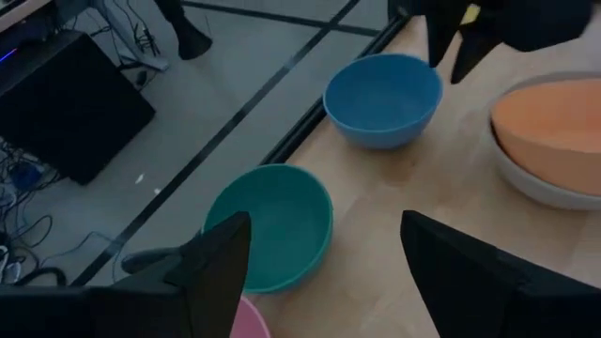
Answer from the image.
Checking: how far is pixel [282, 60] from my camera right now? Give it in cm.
191.1 centimeters
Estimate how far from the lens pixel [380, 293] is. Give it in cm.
32.8 centimeters
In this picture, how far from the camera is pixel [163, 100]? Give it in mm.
2011 millimeters
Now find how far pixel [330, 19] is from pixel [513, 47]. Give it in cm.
202.4 centimeters
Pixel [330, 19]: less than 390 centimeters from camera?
yep
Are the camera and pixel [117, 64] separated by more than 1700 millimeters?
yep
